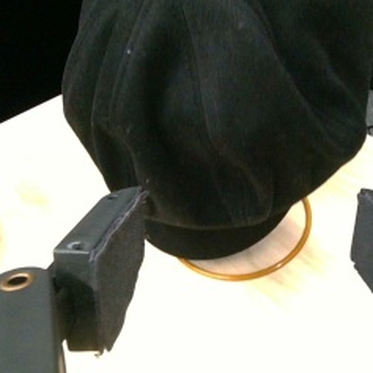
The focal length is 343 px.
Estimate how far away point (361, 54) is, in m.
0.200
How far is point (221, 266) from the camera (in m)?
0.329
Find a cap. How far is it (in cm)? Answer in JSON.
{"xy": [221, 113], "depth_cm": 17.1}
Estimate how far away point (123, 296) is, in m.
0.082
